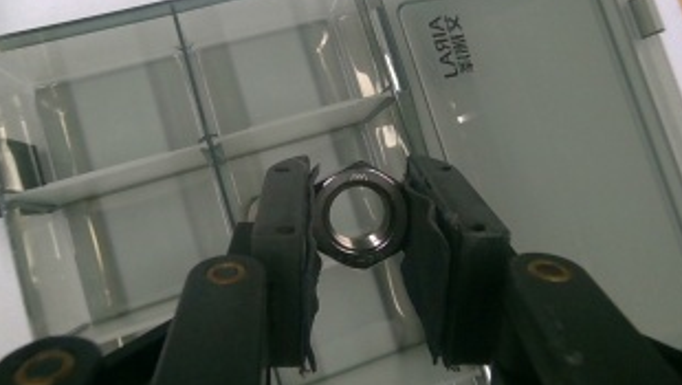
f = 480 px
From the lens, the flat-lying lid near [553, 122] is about 21.1 cm away.
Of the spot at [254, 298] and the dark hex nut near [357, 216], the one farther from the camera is the dark hex nut near [357, 216].
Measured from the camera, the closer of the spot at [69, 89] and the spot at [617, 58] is the spot at [69, 89].
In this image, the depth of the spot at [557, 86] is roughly 21.2 cm.
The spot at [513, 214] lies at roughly 20.3 cm from the camera.
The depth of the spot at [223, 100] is 19.1 cm.
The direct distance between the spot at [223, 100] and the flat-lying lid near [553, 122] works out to 14.1 cm.
